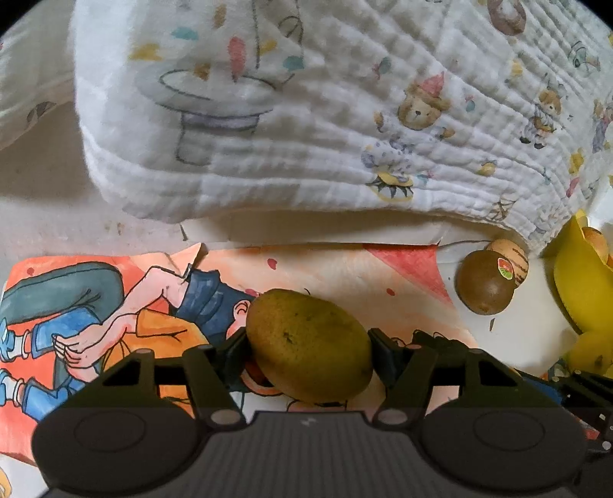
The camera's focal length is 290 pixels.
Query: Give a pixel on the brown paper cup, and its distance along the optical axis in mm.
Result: Not in frame.
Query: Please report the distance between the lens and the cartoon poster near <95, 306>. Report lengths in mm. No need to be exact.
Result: 143 millimeters.
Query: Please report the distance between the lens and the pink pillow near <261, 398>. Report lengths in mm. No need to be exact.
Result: Pink pillow not visible.
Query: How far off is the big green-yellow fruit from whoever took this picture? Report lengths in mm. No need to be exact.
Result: 120 millimeters.
